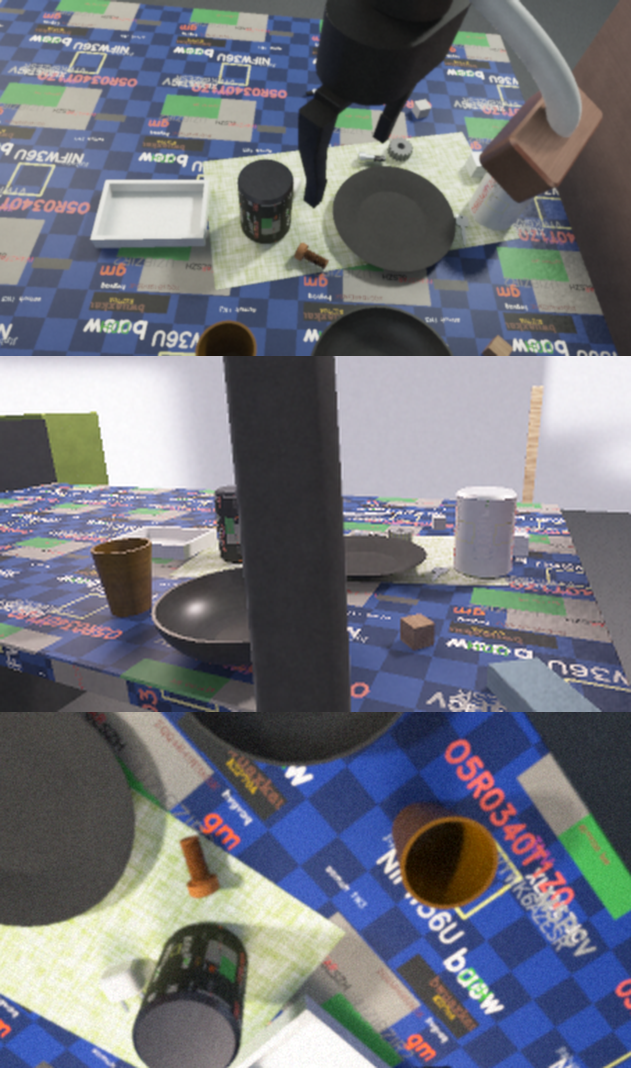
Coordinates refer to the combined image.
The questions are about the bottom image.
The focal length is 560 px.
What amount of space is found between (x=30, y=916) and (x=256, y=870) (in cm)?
18.2

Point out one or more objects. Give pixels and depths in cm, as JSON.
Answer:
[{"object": "plate", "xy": [4, 802], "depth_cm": 41.0}, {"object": "cup", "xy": [443, 856], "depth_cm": 43.7}, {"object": "charger", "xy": [123, 982], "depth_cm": 45.3}, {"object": "bolt", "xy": [197, 870], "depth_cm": 42.4}, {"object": "can", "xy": [194, 1004], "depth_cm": 36.5}]

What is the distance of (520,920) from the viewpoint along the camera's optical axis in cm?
48.2

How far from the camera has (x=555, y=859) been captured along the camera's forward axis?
0.463 meters

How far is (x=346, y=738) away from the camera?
382mm

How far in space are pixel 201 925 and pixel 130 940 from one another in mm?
65

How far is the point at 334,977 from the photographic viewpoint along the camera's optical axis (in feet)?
1.617

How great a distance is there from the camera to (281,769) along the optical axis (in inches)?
16.50

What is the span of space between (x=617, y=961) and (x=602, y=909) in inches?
2.17

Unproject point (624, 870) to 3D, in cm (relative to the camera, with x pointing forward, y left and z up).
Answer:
(47.0, -25.4, 1.7)

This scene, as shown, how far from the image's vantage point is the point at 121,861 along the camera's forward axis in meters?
0.419

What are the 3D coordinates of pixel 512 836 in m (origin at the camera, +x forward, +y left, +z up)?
(0.452, -0.157, 0.043)

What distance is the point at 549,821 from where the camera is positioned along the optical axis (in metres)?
0.449

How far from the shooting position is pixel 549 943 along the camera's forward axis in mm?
493

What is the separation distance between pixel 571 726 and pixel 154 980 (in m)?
1.204
